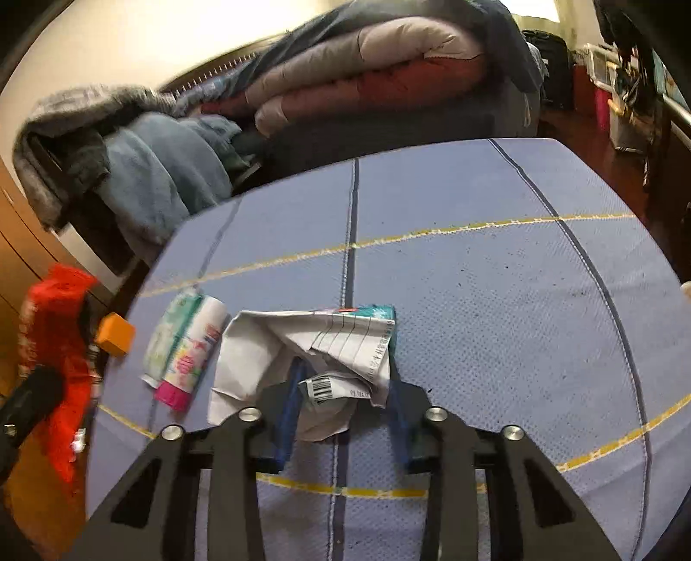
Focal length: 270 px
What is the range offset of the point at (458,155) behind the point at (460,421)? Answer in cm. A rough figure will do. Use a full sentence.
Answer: The front-to-back separation from the point at (460,421) back to the point at (458,155) is 16 centimetres.
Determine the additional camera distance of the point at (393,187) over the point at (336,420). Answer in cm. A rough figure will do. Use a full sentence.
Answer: The difference in camera distance, the point at (393,187) minus the point at (336,420), is 11 centimetres.
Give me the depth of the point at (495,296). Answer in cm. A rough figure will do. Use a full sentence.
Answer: From where the picture was taken, the point at (495,296) is about 13 centimetres away.
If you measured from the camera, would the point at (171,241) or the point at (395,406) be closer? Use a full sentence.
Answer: Of the point at (395,406) and the point at (171,241), the one nearer the lens is the point at (395,406).
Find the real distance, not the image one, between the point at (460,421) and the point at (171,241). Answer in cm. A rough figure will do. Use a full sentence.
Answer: Between the point at (460,421) and the point at (171,241), the distance is 43 centimetres.
